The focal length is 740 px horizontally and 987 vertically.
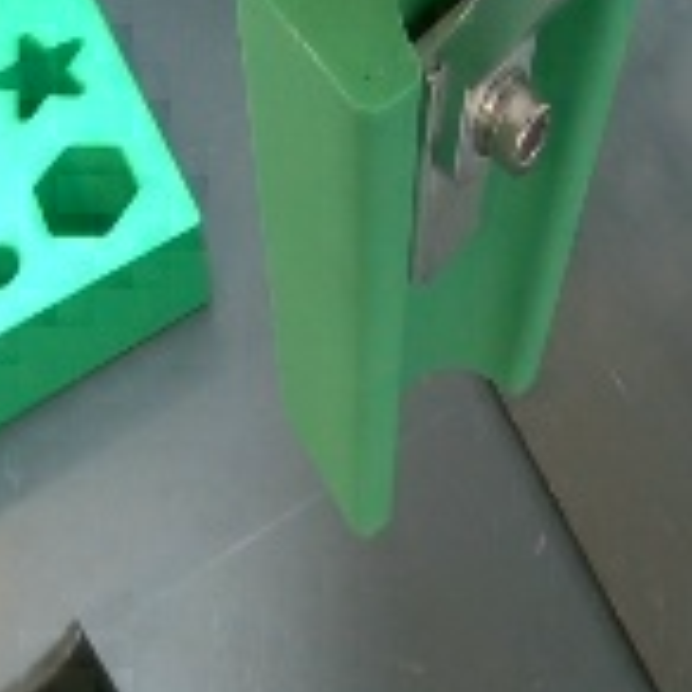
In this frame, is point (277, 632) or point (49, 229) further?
point (49, 229)

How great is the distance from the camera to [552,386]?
1.186ft

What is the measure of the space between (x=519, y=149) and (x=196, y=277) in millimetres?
289

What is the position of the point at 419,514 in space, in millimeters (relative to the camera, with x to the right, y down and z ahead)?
(36, 61, 358)

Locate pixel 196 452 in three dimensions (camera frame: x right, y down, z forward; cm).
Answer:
(-7.4, 4.0, 36.7)

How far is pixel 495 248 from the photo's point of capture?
17.0 centimetres

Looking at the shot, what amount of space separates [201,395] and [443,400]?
125mm

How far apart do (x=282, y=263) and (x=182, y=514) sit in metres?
0.23

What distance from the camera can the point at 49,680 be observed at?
25.7cm

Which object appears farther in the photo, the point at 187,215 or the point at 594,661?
the point at 187,215

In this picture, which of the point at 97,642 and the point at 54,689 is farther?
the point at 97,642

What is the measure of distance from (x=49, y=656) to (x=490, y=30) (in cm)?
22.2

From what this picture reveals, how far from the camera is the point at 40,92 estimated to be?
1.426 ft

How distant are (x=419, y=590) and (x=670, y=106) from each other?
0.661 feet

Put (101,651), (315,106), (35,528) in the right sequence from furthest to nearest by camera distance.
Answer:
(35,528)
(101,651)
(315,106)

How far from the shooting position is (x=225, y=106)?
0.47 meters

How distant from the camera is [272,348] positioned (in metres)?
0.40

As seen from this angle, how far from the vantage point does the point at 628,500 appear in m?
0.33

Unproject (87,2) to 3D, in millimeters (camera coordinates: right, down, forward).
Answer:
(-153, -153, 433)

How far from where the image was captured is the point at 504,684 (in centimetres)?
32.6

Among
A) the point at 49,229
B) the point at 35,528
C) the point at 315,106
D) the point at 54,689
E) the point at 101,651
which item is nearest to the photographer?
the point at 315,106

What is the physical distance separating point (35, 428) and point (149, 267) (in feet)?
0.28

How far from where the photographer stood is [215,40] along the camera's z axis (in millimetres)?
499
